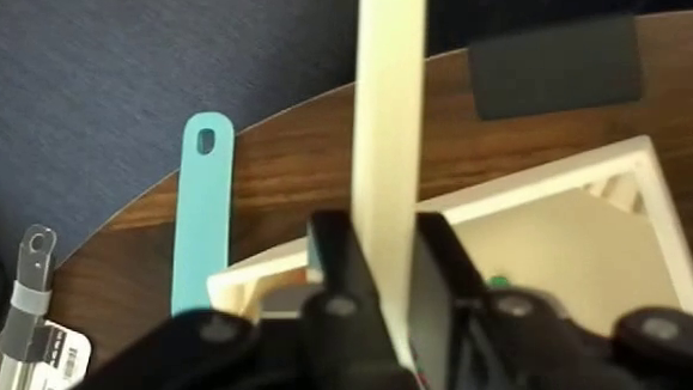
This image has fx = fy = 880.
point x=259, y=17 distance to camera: 1012 mm
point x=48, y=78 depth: 1106 mm
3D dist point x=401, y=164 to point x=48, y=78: 1041 mm
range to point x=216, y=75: 1040 mm
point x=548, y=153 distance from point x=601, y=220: 27 mm
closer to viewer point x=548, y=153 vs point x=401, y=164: Point x=401, y=164
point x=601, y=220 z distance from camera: 291 mm
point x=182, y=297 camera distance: 316 mm
